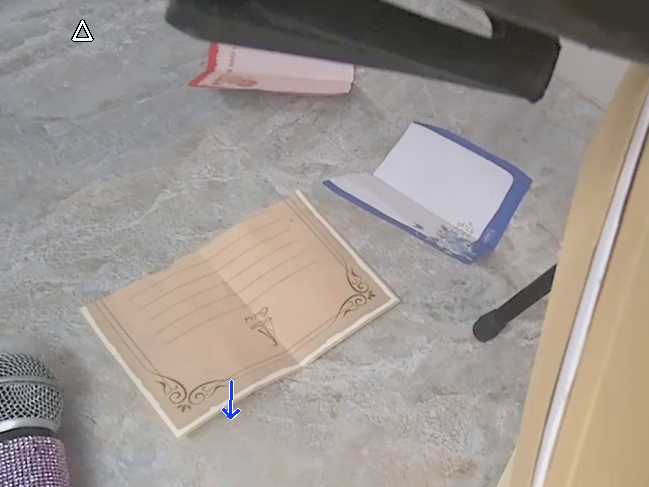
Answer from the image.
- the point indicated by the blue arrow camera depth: 46.7 cm
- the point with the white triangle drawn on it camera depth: 69.7 cm
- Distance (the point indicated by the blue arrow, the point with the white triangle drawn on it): 38.7 cm
